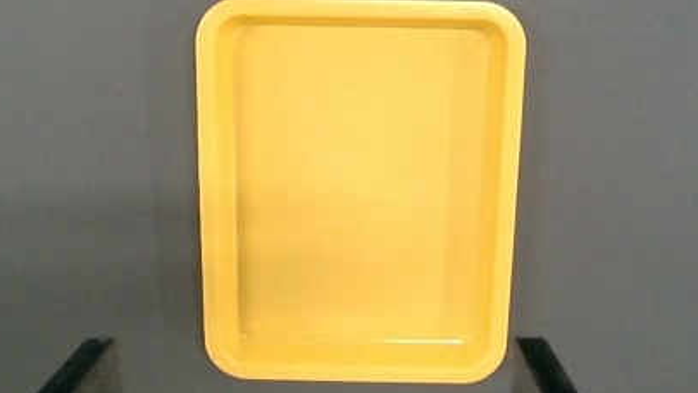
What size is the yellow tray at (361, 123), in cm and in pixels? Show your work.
Actual size ≈ 33.3 cm
Opposite edges: (356, 379), (361, 0)
Apparent size = sqrt((361 - 356)^2 + (379 - 0)^2) = 379 px
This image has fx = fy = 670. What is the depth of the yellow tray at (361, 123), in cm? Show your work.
Depth = focal length * actual size / apparent size = 670 * 33.3 / 379 = 58.9 cm
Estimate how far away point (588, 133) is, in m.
0.574
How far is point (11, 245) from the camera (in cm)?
60.5
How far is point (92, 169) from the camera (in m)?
0.590
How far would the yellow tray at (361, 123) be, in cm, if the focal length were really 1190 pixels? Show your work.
Depth = focal length * actual size / apparent size = 1190 * 33.3 / 379 = 104.6 cm
